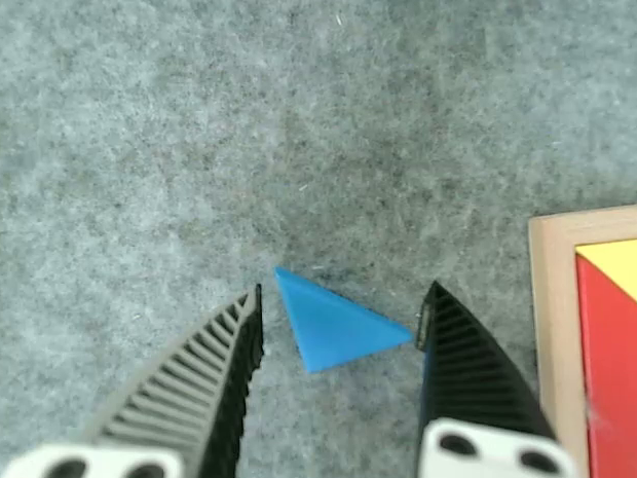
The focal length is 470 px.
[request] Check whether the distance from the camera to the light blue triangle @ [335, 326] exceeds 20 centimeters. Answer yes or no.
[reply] no
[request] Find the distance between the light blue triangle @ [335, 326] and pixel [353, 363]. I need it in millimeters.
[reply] 18 millimeters
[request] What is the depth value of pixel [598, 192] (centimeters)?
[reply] 15.2 centimeters
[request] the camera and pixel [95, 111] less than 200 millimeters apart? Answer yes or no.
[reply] yes
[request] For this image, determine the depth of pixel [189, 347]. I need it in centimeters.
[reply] 9.9 centimeters
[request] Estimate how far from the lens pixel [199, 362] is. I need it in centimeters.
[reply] 9.5 centimeters
